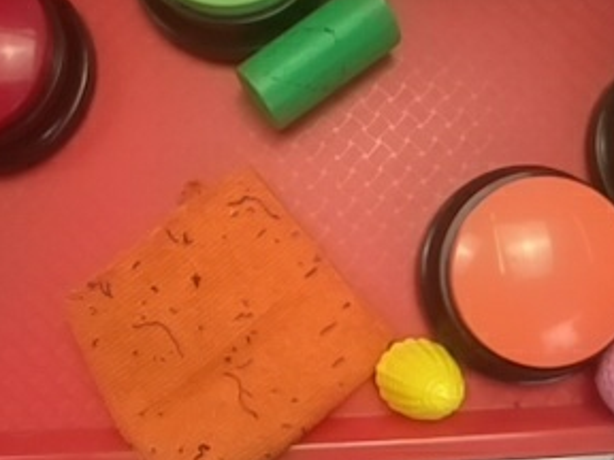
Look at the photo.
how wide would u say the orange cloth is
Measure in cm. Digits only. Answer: 10.0
